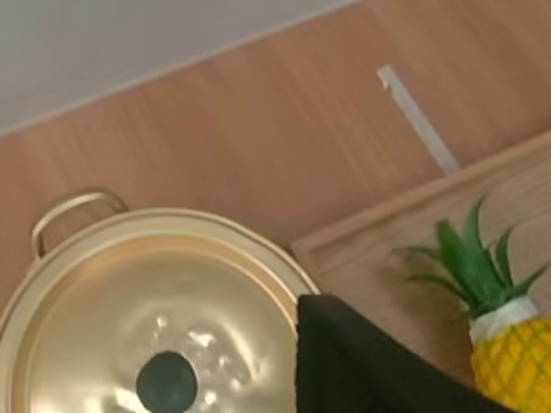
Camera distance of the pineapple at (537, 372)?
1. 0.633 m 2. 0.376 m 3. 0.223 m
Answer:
2.
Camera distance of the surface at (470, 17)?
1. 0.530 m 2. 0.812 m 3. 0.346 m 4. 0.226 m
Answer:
1.
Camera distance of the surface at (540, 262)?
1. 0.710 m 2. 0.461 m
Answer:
2.
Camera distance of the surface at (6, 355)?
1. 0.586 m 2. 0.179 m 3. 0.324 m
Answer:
3.
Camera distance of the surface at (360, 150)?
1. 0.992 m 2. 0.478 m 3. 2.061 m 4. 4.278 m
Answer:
2.
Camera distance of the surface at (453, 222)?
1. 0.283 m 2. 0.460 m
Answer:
2.
